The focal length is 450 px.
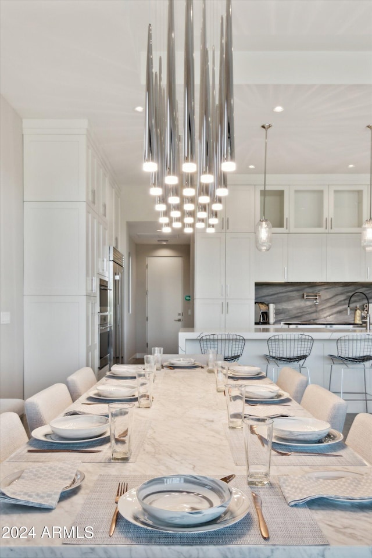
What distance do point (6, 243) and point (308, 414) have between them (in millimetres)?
2997

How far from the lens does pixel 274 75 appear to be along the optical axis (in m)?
3.24

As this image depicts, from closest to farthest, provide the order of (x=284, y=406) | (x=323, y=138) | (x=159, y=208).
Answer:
(x=284, y=406) < (x=159, y=208) < (x=323, y=138)

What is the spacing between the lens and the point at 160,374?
2.57m

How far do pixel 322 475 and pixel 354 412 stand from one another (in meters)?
3.80

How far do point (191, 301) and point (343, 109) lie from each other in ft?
18.7

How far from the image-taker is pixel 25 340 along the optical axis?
4203mm

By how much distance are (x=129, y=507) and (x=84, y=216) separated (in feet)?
11.9

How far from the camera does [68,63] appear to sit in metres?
3.17

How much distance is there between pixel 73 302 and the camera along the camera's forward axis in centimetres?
422

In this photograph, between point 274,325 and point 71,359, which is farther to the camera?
point 274,325

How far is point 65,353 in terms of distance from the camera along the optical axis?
167 inches

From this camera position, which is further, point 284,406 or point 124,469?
point 284,406

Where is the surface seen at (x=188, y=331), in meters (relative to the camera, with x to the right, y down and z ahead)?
(0.02, 0.51, 4.37)

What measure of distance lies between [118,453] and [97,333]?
3.72 metres

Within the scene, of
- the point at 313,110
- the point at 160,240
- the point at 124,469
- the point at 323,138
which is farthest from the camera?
the point at 160,240

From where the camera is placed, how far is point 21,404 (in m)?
2.83

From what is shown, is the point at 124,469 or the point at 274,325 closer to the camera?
the point at 124,469

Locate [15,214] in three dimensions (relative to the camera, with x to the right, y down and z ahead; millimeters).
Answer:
(-1504, -566, 3998)

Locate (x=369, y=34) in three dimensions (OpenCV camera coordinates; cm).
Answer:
(119, -158, 293)

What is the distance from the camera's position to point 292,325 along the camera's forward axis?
6.19 metres

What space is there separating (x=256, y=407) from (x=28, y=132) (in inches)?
140

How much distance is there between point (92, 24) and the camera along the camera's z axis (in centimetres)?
273
